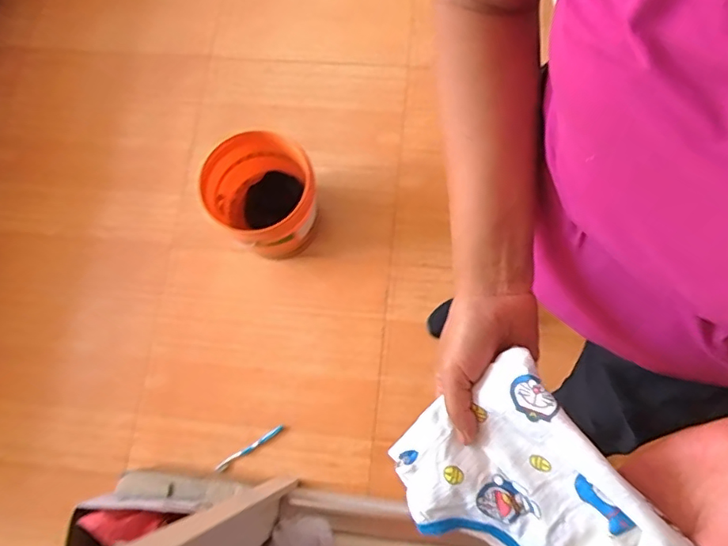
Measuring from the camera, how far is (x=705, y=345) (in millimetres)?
386

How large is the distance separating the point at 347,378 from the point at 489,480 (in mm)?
908

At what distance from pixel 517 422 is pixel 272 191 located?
1.065m

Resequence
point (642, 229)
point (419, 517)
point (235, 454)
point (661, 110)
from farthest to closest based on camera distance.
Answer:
point (235, 454) → point (419, 517) → point (642, 229) → point (661, 110)

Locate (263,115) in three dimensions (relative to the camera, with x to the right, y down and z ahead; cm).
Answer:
(-28.6, -44.7, 149.7)

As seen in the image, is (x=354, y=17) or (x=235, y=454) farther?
(x=354, y=17)

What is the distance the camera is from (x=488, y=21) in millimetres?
378

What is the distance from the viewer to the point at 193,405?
1292 millimetres

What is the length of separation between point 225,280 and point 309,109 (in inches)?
21.25

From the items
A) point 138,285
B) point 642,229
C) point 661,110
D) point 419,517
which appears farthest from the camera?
point 138,285

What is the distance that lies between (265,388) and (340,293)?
0.988ft

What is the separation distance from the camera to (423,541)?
110.7 cm

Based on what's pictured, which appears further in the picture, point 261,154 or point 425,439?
point 261,154

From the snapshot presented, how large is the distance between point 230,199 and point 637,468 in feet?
3.682

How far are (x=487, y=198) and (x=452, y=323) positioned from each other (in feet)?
0.323

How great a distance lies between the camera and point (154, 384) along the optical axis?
135.7cm

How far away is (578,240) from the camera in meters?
0.405

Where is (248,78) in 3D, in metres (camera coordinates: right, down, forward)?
(-0.334, -0.563, 1.530)

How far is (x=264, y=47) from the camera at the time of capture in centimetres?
161.3

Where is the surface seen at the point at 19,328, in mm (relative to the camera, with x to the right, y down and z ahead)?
(-879, 142, 1347)

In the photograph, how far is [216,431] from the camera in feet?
4.157

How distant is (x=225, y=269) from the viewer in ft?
4.684
